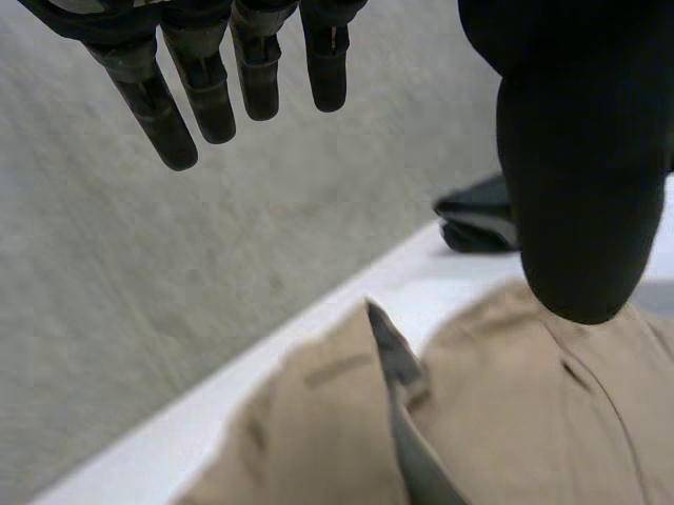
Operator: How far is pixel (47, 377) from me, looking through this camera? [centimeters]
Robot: The camera is 52.1 centimeters from pixel (47, 377).
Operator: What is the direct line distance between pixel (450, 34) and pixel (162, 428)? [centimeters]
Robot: approx 104.7 centimeters
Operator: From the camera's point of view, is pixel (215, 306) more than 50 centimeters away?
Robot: Yes
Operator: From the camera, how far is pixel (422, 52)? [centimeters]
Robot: It's roughly 96.0 centimeters from the lens.
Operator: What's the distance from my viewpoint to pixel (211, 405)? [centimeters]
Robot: About 54.1 centimeters from the camera.
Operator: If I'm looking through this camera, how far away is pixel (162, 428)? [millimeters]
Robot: It's roughly 540 millimeters from the lens.
